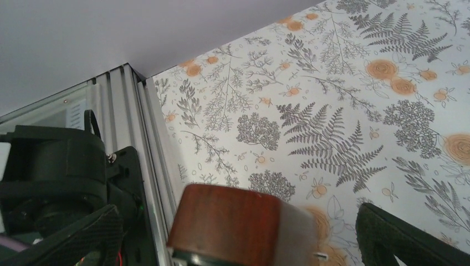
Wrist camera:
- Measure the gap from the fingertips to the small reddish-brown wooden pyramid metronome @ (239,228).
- 1.7 cm
